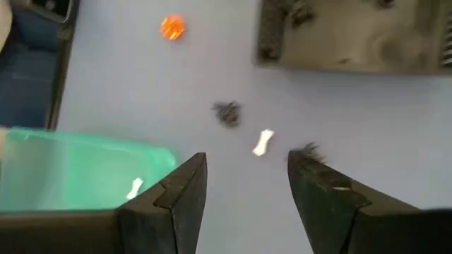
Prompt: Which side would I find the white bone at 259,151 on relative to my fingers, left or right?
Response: Right.

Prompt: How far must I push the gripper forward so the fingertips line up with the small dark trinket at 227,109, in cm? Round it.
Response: 13 centimeters.

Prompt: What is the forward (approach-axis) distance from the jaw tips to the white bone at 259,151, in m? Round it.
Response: 0.11 meters.

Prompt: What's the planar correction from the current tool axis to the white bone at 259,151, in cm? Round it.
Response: Right 2 centimeters and down 5 centimeters.

